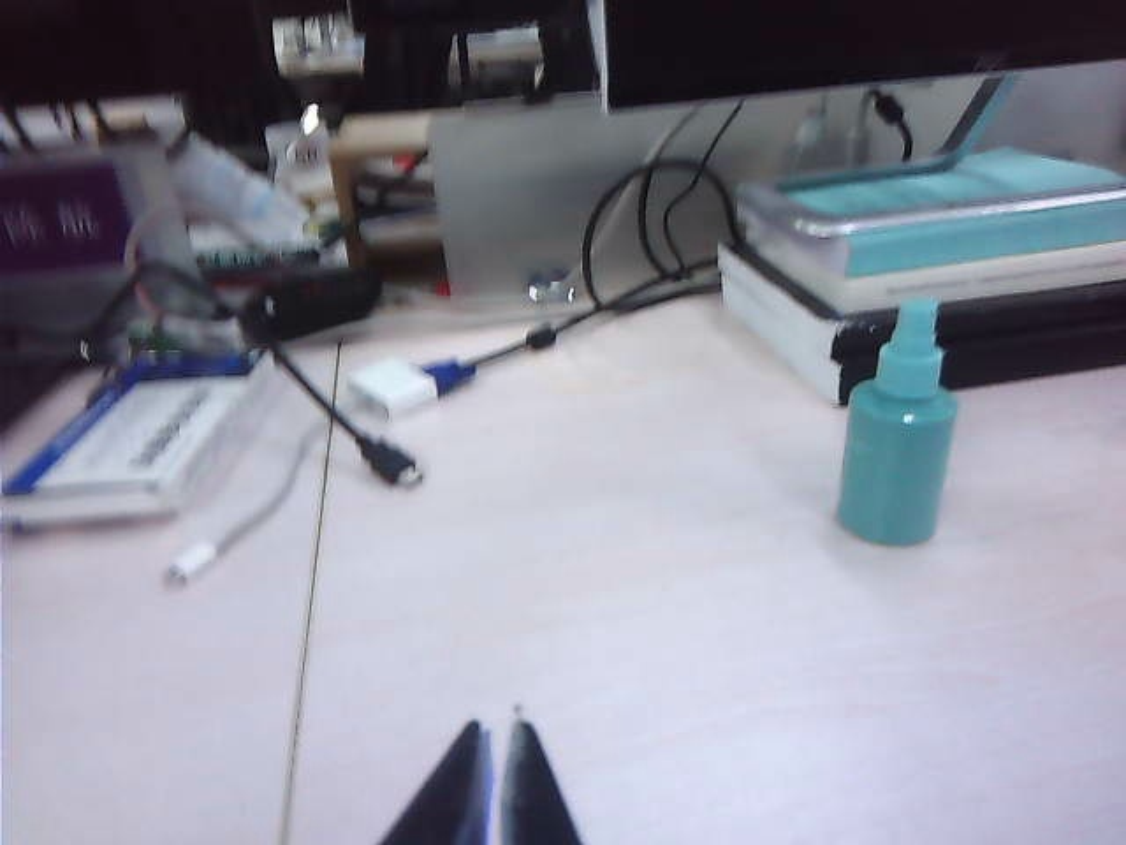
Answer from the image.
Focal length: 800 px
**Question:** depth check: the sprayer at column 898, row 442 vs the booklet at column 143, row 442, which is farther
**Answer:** booklet

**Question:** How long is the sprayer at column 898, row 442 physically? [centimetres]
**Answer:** 12

